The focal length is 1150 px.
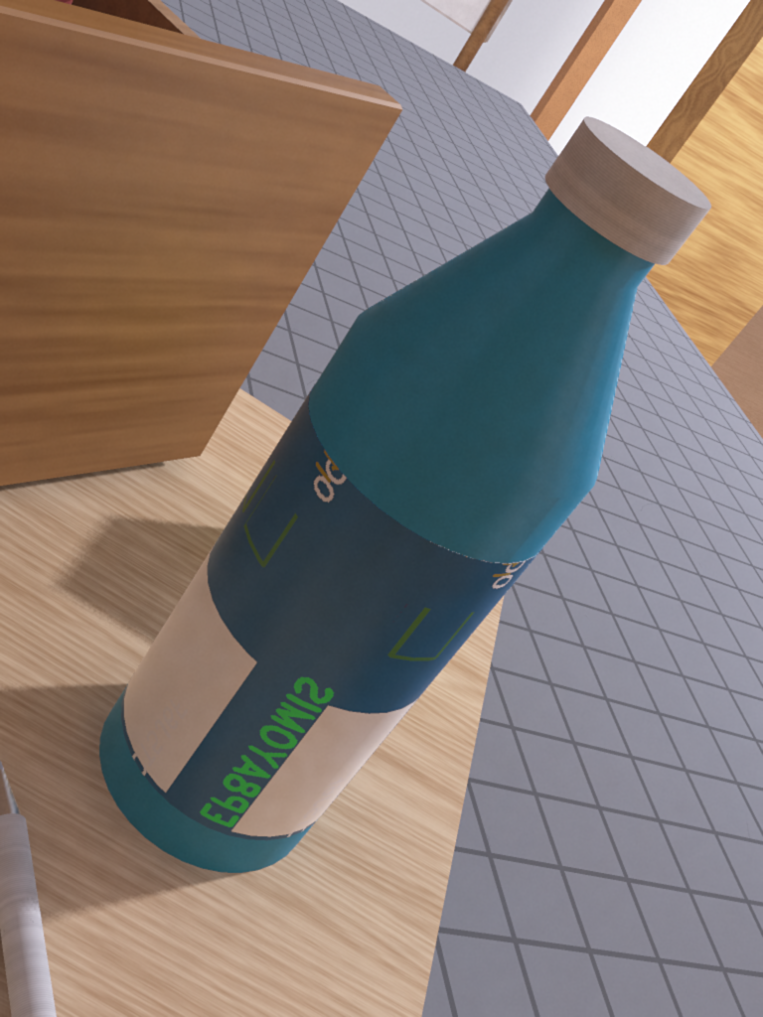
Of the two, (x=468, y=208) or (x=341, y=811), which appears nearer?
(x=341, y=811)

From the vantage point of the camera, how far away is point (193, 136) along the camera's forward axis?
296 mm

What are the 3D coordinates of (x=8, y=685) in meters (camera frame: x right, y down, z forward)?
(-0.098, 0.047, 0.304)

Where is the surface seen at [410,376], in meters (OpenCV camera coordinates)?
(0.006, -0.026, 0.226)

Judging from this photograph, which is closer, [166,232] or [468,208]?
[166,232]

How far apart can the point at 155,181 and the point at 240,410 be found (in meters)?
0.179

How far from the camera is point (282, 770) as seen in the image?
0.273 m

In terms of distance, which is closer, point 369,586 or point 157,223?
point 369,586

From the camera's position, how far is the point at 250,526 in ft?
0.847

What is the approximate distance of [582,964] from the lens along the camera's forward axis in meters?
0.340

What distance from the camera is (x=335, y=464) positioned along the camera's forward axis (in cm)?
23.7

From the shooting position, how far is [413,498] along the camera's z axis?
23.0 centimetres

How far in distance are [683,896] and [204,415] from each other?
23.1 cm

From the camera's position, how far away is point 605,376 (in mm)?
232

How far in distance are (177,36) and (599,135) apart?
12.0 cm

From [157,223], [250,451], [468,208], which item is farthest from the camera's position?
[468,208]

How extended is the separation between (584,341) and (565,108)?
1.901m

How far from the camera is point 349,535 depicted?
9.39 inches

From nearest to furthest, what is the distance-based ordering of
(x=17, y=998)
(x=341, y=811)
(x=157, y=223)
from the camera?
(x=17, y=998), (x=157, y=223), (x=341, y=811)

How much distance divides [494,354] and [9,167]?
0.406ft

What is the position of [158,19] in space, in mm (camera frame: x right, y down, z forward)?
(-75, -164, 387)

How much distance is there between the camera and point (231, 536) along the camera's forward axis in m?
0.266

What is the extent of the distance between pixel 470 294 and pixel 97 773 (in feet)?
0.525
